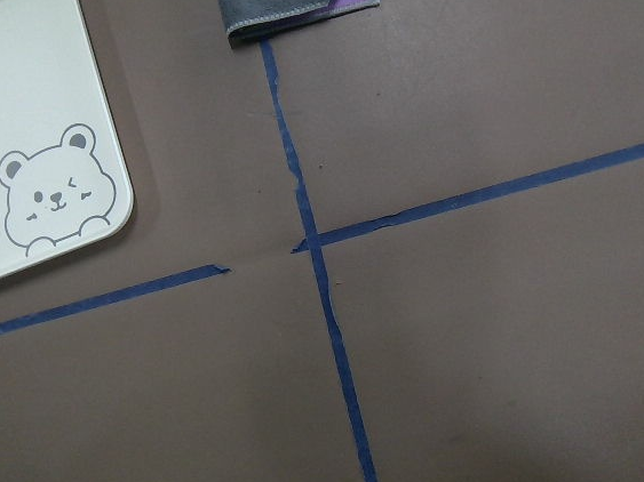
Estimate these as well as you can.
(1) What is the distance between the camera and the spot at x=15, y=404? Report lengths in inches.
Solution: 18.4 inches
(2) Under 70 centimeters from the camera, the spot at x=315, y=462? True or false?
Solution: true
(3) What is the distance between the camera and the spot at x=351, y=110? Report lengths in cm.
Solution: 42.7 centimeters
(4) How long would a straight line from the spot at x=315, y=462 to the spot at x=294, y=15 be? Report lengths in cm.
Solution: 36.0 centimeters
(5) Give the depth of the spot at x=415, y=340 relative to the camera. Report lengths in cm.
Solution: 40.4 centimeters
